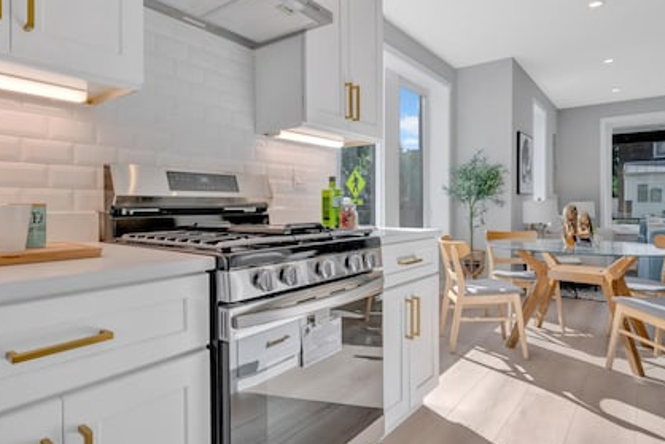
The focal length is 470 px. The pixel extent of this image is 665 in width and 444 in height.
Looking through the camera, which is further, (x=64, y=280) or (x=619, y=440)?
(x=619, y=440)

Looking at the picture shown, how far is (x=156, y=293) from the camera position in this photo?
1020 millimetres

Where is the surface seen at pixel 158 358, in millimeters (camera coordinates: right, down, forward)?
(-398, 310, 1030)

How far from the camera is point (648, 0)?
4125mm

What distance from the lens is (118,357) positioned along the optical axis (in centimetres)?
94

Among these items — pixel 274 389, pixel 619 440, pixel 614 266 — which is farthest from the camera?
pixel 614 266

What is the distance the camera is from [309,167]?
8.69 ft

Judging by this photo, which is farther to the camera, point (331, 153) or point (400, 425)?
point (331, 153)

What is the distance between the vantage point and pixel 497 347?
3468 mm

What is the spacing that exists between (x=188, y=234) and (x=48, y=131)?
0.57m

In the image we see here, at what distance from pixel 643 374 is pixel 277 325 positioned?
269cm

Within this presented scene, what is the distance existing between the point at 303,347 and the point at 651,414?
2.05 m

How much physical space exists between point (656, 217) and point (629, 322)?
606cm

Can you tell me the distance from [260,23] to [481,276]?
4.18 metres

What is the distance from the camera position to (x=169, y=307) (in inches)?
41.5

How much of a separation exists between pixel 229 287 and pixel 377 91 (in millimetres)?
1762

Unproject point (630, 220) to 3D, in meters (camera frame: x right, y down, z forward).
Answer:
(4.90, -0.04, 8.38)

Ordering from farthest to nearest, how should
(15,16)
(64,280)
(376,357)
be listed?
(376,357) → (15,16) → (64,280)

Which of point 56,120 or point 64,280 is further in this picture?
point 56,120

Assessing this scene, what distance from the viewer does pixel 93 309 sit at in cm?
89

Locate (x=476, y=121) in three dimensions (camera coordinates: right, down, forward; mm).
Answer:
(1690, -1209, 5780)

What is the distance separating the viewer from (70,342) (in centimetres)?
85

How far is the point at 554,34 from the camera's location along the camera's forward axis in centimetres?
483
